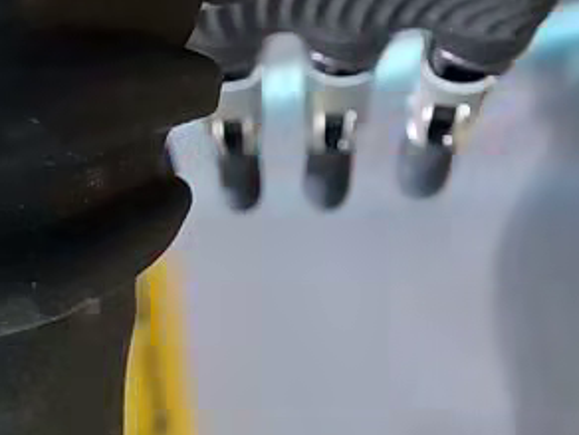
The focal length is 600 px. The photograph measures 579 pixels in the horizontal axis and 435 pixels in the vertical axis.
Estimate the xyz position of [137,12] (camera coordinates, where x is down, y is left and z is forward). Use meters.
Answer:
(-0.021, 0.016, 0.064)

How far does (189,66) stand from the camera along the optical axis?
70 mm

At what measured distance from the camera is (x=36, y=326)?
6.7 cm

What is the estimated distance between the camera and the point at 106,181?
2.64 inches

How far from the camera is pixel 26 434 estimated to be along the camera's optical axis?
7.5 cm

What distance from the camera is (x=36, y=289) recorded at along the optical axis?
0.062 metres

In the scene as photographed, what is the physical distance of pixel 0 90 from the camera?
0.055 m

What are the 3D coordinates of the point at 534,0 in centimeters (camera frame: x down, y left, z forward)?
(-3.4, -3.9, 10.3)

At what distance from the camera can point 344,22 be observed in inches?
4.00

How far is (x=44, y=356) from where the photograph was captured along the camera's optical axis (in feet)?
0.236

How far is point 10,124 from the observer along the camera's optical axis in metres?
0.055
